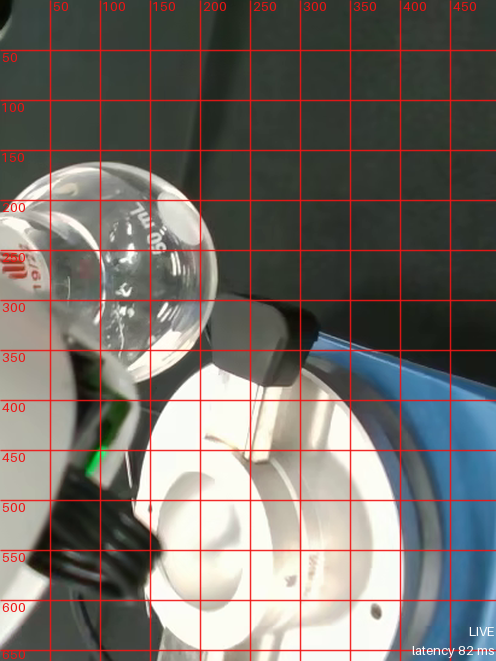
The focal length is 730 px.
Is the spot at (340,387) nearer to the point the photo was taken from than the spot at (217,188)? yes
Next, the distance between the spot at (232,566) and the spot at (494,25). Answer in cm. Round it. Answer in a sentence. From the spot at (232,566) to the spot at (494,25) it is 26 cm.
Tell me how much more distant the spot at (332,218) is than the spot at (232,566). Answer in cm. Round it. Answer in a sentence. Along the depth axis, the spot at (332,218) lies beyond the spot at (232,566) by 10 cm.
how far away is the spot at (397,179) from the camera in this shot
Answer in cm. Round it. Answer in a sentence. The spot at (397,179) has a depth from the camera of 37 cm.
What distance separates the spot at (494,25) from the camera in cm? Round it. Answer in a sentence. Measured from the camera, the spot at (494,25) is 34 cm away.
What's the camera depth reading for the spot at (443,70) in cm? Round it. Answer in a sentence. The z-distance from the camera to the spot at (443,70) is 35 cm.
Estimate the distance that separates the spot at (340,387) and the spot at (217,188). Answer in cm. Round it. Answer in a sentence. Between the spot at (340,387) and the spot at (217,188), the distance is 22 cm.
